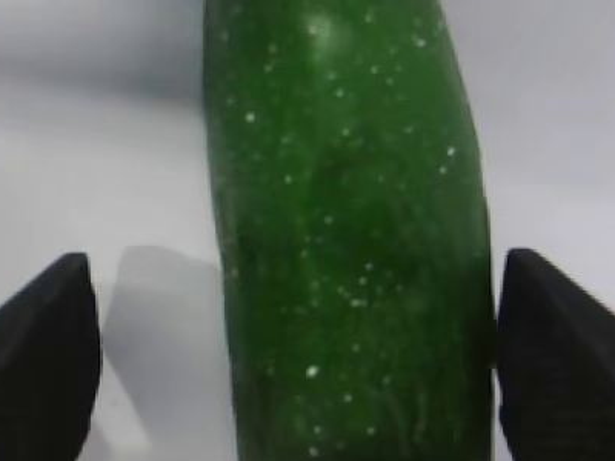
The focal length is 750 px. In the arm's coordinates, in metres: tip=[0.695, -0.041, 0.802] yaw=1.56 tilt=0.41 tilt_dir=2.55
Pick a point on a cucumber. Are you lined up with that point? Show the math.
Cucumber: pixel (339, 157)
Spot straight below the gripper: (295, 301)
Gap right in the picture ≈ 0.000 m
Gap up in the picture ≈ 0.025 m
Picture right, in the arm's axes = (cos(yaw), sin(yaw)) = (cos(1.56), sin(1.56)) = (0.011, 1.000)
Picture up, in the arm's axes = (-sin(yaw), cos(yaw)) = (-1.000, 0.011)
Move = gap right × picture right + gap up × picture up = 0.000 × (0.011, 1.000) + 0.025 × (-1.000, 0.011) = (-0.025, 0.000) m
Target = tip + move = (0.695, -0.041) + (-0.025, 0.000) = (0.670, -0.041) m
Length of the move = √((-0.025)² + 0.000²) = 0.025 m
Lined up (within 0.02 m)? 0.025 ≥ 0.02, so no
